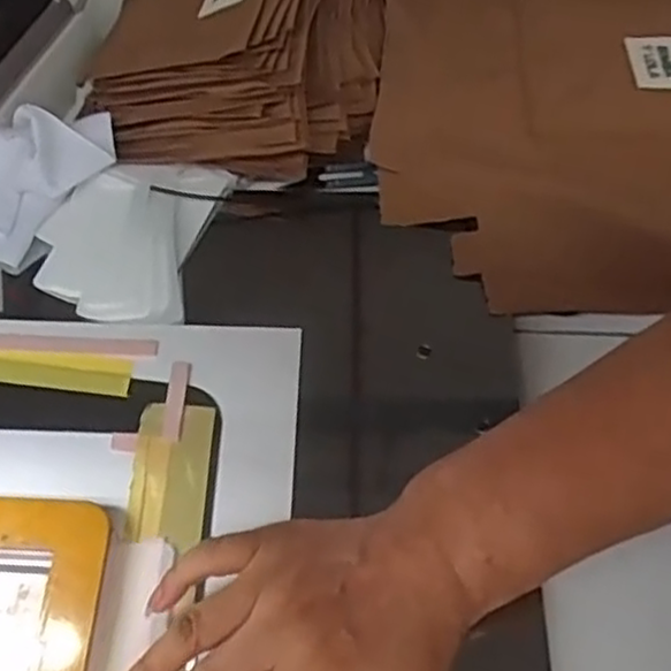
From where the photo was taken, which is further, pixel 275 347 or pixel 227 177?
pixel 227 177

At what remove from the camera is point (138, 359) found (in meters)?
0.474

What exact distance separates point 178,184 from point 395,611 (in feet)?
1.012

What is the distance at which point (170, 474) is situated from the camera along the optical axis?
1.430ft

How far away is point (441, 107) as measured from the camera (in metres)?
0.576

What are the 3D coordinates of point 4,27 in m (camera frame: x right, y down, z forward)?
(-0.249, -0.232, 0.592)

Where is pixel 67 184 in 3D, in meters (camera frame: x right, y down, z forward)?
(-0.169, -0.095, 0.504)

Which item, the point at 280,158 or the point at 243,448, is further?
the point at 280,158

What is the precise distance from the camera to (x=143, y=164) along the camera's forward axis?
1.720 ft

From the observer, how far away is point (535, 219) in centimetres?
53.6

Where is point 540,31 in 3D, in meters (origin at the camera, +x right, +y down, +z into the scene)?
(0.169, -0.252, 0.676)

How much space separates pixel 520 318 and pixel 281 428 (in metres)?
0.168

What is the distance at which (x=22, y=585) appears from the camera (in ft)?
1.328

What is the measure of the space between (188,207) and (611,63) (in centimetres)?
35.7

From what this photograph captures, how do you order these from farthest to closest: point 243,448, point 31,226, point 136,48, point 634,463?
point 136,48 > point 31,226 > point 243,448 > point 634,463

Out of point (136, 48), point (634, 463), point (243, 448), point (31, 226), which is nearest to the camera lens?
point (634, 463)

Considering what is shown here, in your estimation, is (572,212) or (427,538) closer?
(427,538)

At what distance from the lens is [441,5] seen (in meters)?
0.667

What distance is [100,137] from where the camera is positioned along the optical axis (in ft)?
1.678

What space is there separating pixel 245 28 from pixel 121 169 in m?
0.120

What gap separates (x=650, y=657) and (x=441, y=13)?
489mm

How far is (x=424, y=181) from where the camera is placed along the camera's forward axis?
53.6cm

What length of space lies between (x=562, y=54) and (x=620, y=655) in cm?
45.9
